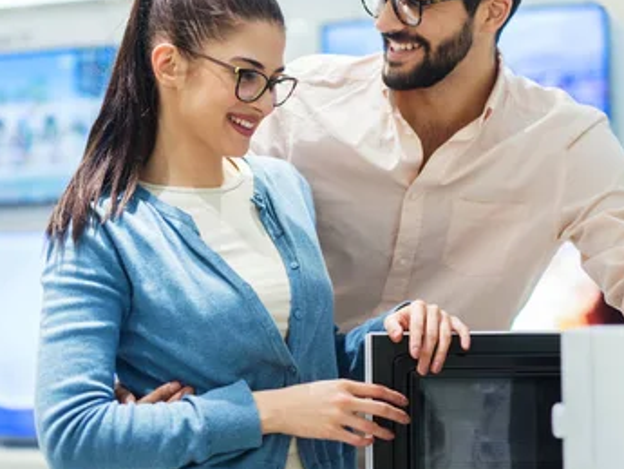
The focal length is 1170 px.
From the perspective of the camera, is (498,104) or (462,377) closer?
(462,377)

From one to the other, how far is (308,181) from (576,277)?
2.00 metres

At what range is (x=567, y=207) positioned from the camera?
6.85 ft

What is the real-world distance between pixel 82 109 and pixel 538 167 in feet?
9.23

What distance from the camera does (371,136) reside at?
2052mm

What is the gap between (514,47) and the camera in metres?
3.88

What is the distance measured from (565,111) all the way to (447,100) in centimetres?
21

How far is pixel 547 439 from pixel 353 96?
917 millimetres

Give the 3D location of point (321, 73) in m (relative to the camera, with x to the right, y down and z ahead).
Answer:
(0.02, -0.30, 2.19)

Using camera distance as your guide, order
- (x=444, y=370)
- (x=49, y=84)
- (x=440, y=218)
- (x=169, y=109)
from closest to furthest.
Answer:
1. (x=444, y=370)
2. (x=169, y=109)
3. (x=440, y=218)
4. (x=49, y=84)

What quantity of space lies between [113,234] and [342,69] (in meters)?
0.85

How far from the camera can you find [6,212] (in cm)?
470

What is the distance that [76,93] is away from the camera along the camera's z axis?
4.56m

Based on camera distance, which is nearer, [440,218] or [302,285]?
[302,285]

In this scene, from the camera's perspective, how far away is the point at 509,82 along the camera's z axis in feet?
7.03

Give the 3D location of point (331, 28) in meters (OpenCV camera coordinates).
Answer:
(0.07, -0.74, 4.17)

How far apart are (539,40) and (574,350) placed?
3.13m

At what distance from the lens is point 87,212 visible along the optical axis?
1.49m

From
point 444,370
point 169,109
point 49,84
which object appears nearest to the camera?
point 444,370

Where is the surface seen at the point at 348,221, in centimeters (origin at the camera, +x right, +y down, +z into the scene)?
(6, -2, 203)

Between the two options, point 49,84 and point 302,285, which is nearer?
point 302,285

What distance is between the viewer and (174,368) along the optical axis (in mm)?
1505

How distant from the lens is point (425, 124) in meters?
2.13
